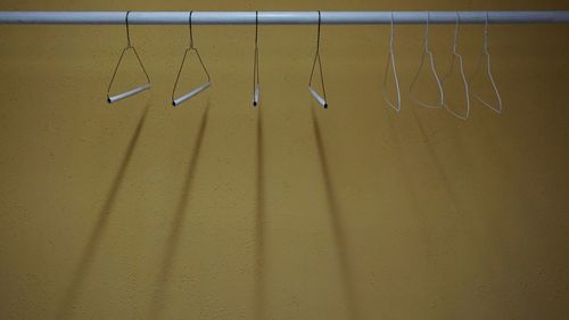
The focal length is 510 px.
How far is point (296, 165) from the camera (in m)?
1.32
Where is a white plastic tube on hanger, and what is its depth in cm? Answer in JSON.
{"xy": [129, 93], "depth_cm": 102.0}
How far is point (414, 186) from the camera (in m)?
1.33
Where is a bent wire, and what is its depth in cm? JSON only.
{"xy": [462, 75], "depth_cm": 122.8}
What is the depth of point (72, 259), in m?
1.33
